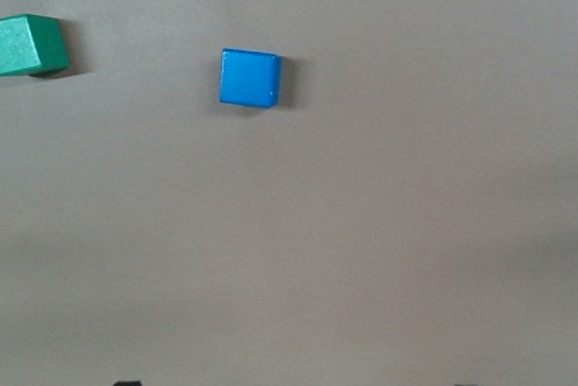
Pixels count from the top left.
Operator: Could you estimate how far the blue cube at (250, 79) is from the camera?
Robot: Approximately 49 cm.
Operator: 7.9 cm of clearance, enough for the blue cube at (250, 79)?
Robot: Yes.
Operator: need distance the blue cube at (250, 79) to the green cube at (21, 45)
Robot: Approximately 22 cm.
